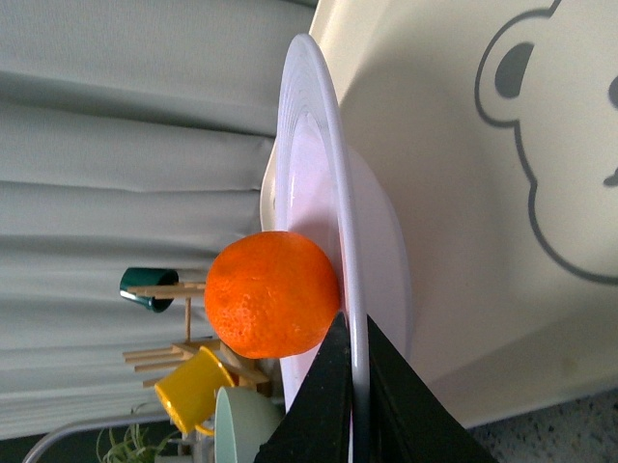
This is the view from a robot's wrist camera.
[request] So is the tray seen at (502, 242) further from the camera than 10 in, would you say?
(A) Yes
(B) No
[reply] (B) No
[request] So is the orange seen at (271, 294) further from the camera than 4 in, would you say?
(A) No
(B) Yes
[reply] (B) Yes
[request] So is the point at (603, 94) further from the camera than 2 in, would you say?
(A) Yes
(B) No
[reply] (A) Yes
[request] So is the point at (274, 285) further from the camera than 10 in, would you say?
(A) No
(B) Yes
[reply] (A) No
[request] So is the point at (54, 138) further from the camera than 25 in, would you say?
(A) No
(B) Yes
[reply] (A) No
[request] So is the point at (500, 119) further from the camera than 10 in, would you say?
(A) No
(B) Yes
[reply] (A) No
